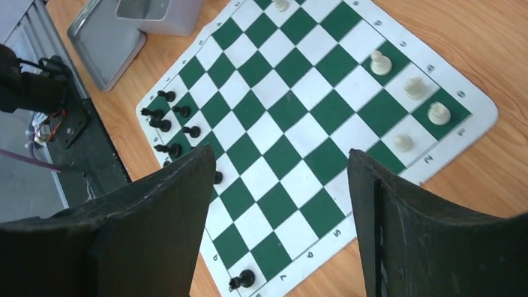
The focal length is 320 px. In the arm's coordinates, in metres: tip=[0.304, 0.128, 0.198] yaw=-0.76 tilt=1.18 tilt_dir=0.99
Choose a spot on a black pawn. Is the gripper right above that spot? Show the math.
Black pawn: pixel (244, 281)
Going straight down, the gripper lands at: (365, 178)
Error right in the picture: about -0.133 m
Error up in the picture: about -0.103 m
Picture right, in the arm's axes = (cos(yaw), sin(yaw)) = (cos(-0.76), sin(-0.76)) = (0.725, -0.689)
Picture up, in the arm's axes = (-sin(yaw), cos(yaw)) = (0.689, 0.725)
Move = error right * picture right + error up * picture up = -0.133 * (0.725, -0.689) + (-0.103) * (0.689, 0.725) = (-0.167, 0.017) m
Target = tip + move = (0.304, 0.128) + (-0.167, 0.017) = (0.137, 0.145) m
Length of the move = sqrt((-0.167)^2 + 0.017^2) = 0.168 m
Lined up (within 0.02 m)? 0.168 >= 0.02, so no
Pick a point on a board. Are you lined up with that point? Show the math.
Board: pixel (288, 100)
Going straight down, the gripper lands at: (365, 178)
Error right in the picture: about -0.083 m
Error up in the picture: about 0.091 m
Picture right, in the arm's axes = (cos(yaw), sin(yaw)) = (cos(-0.76), sin(-0.76)) = (0.725, -0.689)
Picture up, in the arm's axes = (-sin(yaw), cos(yaw)) = (0.689, 0.725)
Move = error right * picture right + error up * picture up = -0.083 * (0.725, -0.689) + 0.091 * (0.689, 0.725) = (0.003, 0.123) m
Target = tip + move = (0.304, 0.128) + (0.003, 0.123) = (0.307, 0.251) m
Length of the move = sqrt(0.003^2 + 0.123^2) = 0.123 m
Lined up (within 0.02 m)? 0.123 >= 0.02, so no
